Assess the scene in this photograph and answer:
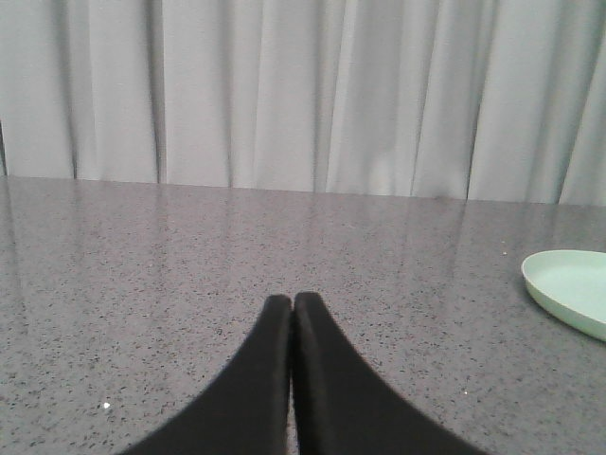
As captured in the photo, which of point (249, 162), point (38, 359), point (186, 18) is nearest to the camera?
point (38, 359)

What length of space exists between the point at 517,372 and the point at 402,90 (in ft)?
1.657

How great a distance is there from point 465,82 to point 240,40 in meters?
0.353

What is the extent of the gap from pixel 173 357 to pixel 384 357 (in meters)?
0.148

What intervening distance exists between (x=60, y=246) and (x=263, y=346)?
18.70 inches

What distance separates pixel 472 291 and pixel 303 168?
14.77 inches

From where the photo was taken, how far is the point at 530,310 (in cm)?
41.5

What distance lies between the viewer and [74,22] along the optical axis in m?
0.706

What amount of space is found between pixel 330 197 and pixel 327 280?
0.299 meters

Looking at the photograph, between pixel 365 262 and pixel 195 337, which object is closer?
pixel 195 337

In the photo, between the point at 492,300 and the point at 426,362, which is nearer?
the point at 426,362

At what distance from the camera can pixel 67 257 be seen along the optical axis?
0.468m

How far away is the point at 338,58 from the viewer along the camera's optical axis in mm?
717

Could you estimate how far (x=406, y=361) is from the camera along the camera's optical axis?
333 millimetres

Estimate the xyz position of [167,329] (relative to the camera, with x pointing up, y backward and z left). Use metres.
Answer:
(-0.093, -0.353, 0.094)

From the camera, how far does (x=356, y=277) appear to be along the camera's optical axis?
1.513 ft

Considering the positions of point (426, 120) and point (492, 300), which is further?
point (426, 120)

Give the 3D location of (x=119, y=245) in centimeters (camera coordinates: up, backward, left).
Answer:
(-4.1, -50.6, 18.6)

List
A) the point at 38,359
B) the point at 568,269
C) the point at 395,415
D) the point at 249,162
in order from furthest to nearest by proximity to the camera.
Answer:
the point at 249,162, the point at 568,269, the point at 38,359, the point at 395,415

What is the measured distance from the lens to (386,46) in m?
0.711

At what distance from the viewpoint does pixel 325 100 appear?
74.0 centimetres

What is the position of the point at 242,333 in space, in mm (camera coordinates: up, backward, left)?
(-96, -356, 38)

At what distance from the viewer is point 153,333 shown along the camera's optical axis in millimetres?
348
